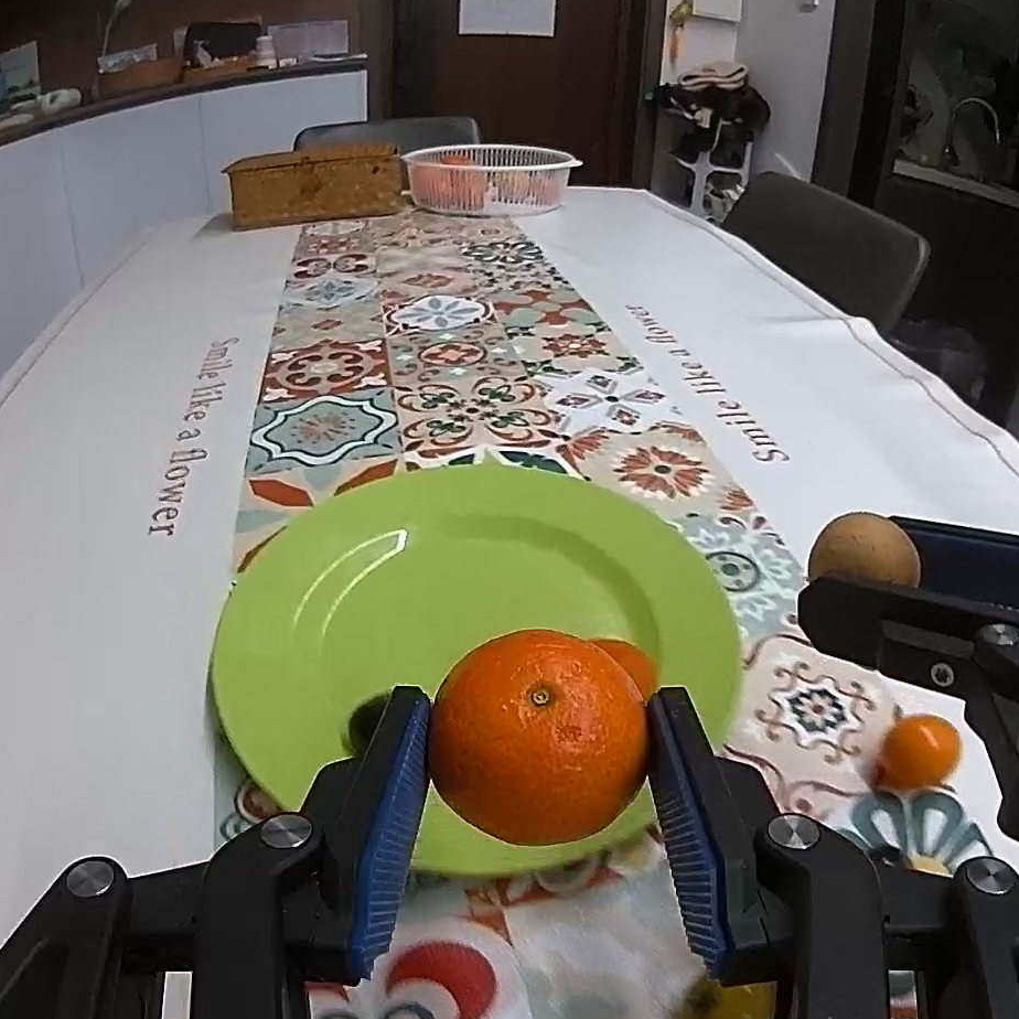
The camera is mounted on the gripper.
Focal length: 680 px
If this photo were printed on thin paper and viewed from the printed side, on which side would the wicker box near (x=328, y=183) be: right or left?
left
Would the wicker box near (x=328, y=183) be in the half of this photo touching the neighbouring image if the neighbour went on the right?
no
